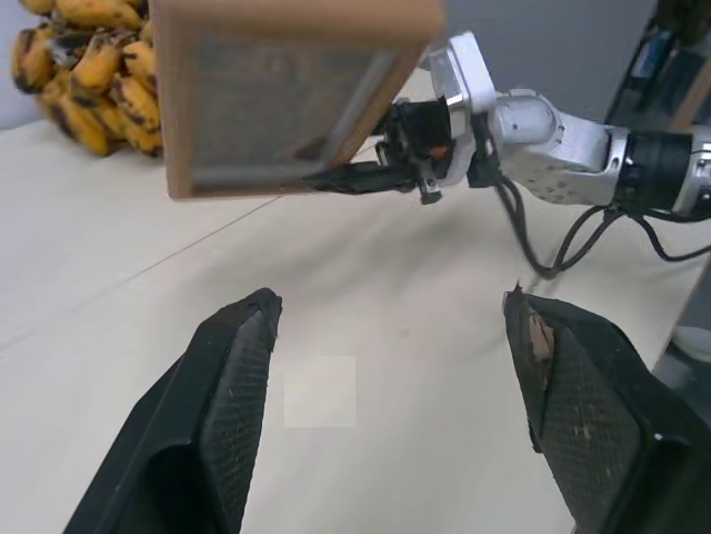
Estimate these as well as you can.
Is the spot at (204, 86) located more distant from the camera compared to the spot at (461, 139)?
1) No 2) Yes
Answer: 1
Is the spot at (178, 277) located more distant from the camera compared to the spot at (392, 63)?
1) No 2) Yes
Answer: 2
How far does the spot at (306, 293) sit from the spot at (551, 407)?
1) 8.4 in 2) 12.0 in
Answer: 2
